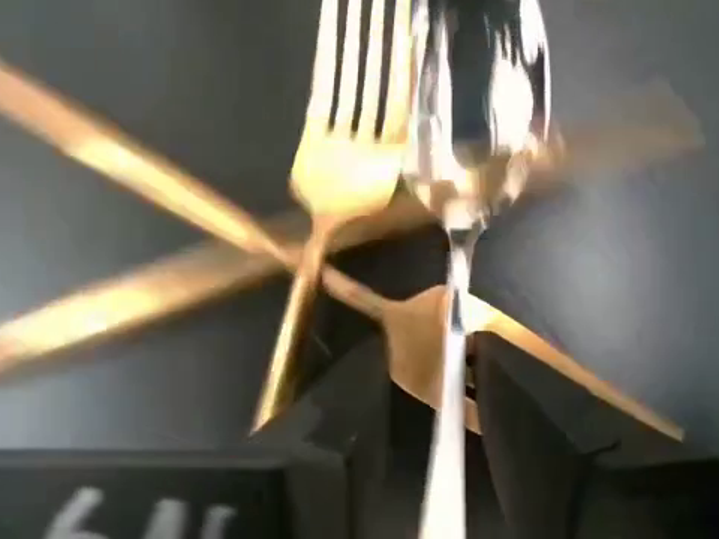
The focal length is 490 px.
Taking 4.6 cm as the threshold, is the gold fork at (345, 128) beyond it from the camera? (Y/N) Y.
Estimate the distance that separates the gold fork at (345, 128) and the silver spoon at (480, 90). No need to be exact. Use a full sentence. A string stretched from the gold fork at (345, 128) to the silver spoon at (480, 90) would measure 3 cm.
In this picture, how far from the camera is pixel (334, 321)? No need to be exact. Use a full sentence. The distance from the camera to pixel (334, 321) comes out to 11 cm.
